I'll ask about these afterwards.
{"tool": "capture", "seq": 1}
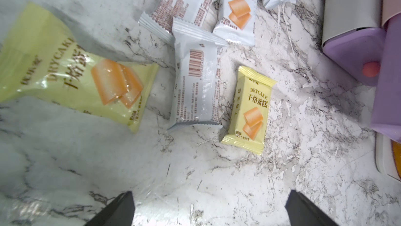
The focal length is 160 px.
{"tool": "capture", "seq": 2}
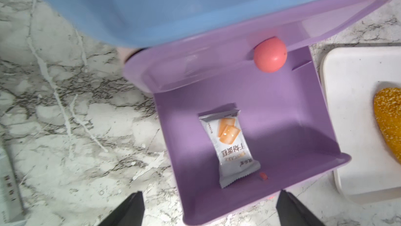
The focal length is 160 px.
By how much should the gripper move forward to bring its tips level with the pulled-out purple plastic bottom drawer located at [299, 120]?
14.4 cm
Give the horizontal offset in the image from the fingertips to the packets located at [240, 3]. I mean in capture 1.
3.4 cm to the right
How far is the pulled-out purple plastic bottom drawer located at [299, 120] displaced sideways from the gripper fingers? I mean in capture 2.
13.3 cm to the right
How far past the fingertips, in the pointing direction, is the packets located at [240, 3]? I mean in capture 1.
14.0 cm
